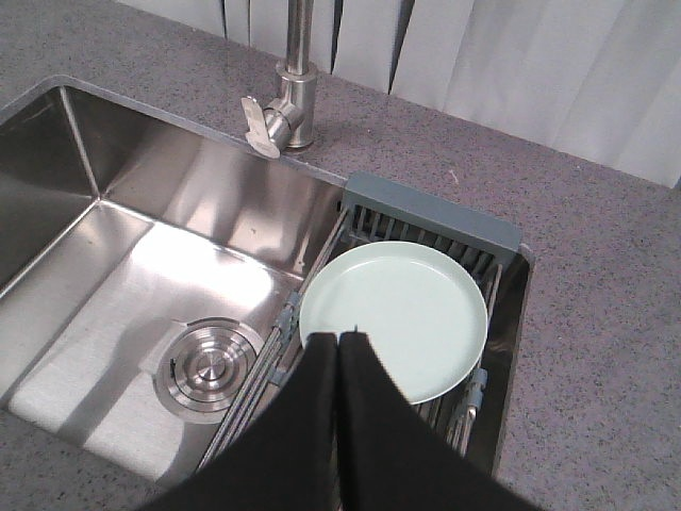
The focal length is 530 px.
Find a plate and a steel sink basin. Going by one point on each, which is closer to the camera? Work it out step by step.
Plate: pixel (398, 292), depth ≈ 55.1 cm
Steel sink basin: pixel (154, 240), depth ≈ 74.2 cm
Depths: 55.1 < 74.2
Closer: plate
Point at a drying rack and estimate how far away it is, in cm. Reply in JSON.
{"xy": [381, 210], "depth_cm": 57.0}
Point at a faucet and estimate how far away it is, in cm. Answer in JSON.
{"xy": [280, 127], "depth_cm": 53.4}
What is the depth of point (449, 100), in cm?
67.5
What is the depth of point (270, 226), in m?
0.677
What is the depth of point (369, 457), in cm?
7.0
